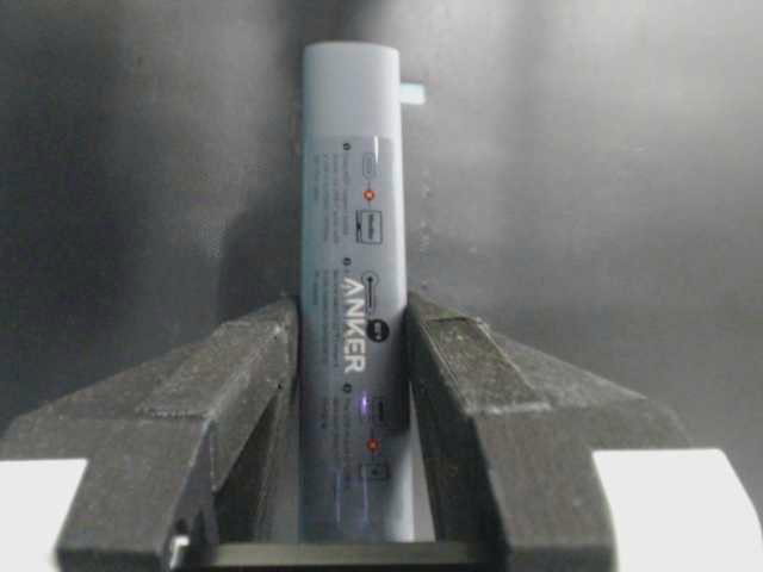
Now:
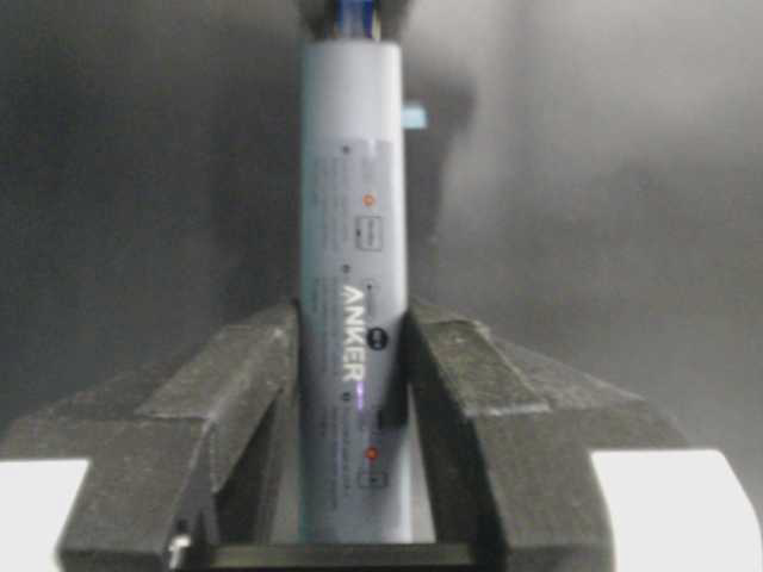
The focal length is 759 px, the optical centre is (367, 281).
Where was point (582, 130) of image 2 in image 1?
[580, 72]
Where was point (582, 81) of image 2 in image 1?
[582, 24]
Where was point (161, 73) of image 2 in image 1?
out of view
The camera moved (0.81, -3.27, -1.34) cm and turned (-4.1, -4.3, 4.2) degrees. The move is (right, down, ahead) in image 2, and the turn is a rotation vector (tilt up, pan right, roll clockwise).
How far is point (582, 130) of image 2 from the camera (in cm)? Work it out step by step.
Same point in image 1: (580, 72)
Lens distortion: small
Corrected for the turn = (580, 72) rotated by (4.1, 4.3, -4.2) degrees = (630, -12)
Parallax in y = -12 - 130 = -142 px
Pixels from centre = -12 - 281 = -293 px
Depth = (focal length · move down - pixels from centre · move ahead) / parallax = (759 · (-3.27) - (-293) · (-1.34)) / (-142) = (-2481.93 - 392.62) / (-142) = -2874.55 / (-142) = 20.2 cm
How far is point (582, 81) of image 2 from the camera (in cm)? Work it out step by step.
Same point in image 1: (582, 24)
Lens distortion: small
Corrected for the turn = (582, 24) rotated by (4.1, 4.3, -4.2) degrees = (629, -63)
Parallax in y = -63 - 81 = -144 px
Pixels from centre = -63 - 281 = -344 px
Depth = (focal length · move down - pixels from centre · move ahead) / parallax = (759 · (-3.27) - (-344) · (-1.34)) / (-144) = (-2481.93 - 460.96) / (-144) = -2942.89 / (-144) = 20.4 cm
